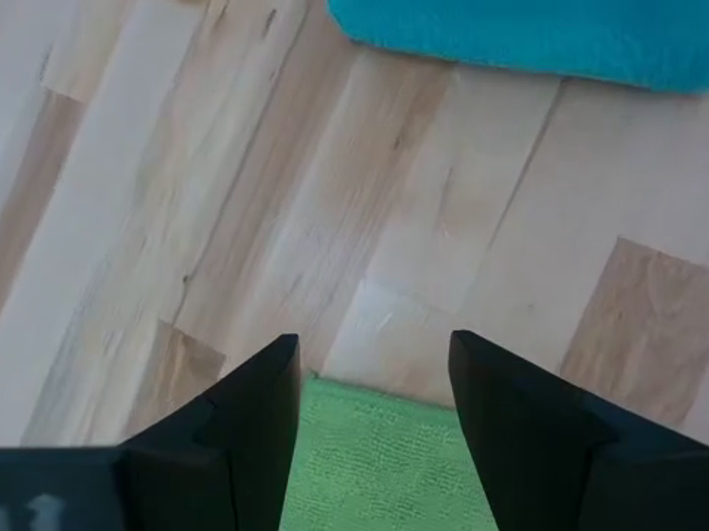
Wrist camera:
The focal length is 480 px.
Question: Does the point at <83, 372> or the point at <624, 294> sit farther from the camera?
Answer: the point at <83, 372>

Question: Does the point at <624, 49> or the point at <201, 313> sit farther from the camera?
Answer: the point at <201, 313>

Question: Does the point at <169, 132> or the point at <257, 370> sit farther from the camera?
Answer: the point at <169, 132>

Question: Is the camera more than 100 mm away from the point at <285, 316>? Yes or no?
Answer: yes

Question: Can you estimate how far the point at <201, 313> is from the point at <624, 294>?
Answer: approx. 183 mm

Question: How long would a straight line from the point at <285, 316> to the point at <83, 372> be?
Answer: approx. 113 mm

